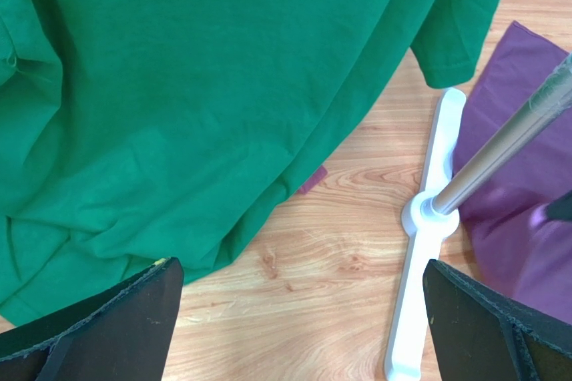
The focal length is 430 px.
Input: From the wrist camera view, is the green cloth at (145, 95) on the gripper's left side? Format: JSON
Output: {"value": true}
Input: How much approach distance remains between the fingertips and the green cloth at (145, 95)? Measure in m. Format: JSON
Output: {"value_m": 0.189}
